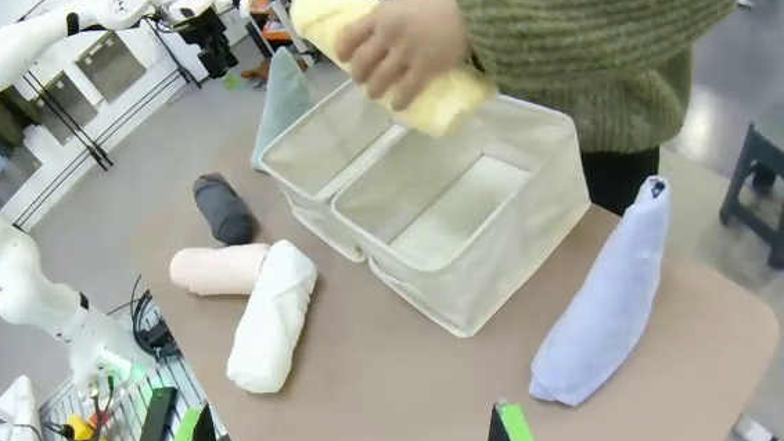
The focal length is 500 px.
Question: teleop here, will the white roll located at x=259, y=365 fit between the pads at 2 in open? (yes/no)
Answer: no

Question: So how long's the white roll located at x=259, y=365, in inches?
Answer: 8.8 in

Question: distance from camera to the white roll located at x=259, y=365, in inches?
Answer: 25.6 in

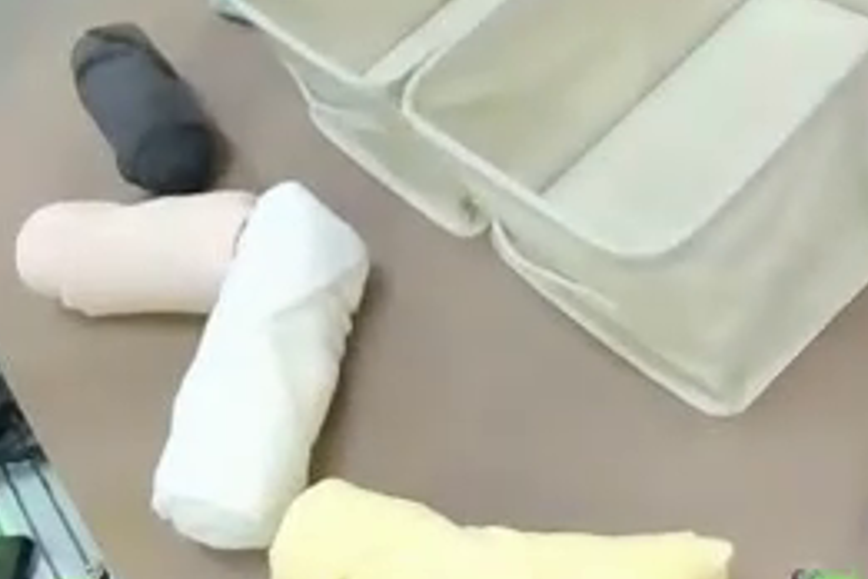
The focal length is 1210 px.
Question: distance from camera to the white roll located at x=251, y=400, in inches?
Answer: 26.5 in

